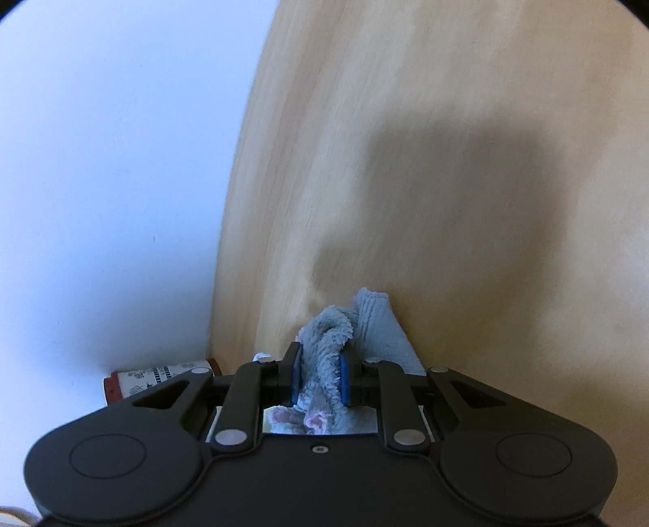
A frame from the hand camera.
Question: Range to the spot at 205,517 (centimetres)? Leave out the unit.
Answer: 3.4

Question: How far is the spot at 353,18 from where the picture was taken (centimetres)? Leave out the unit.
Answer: 13.8

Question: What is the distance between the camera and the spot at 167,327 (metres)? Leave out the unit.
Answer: 0.341

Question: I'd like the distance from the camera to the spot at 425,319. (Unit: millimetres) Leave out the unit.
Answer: 146

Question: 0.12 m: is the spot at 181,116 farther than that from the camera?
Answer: Yes.

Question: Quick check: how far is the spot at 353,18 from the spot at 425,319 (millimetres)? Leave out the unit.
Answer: 185

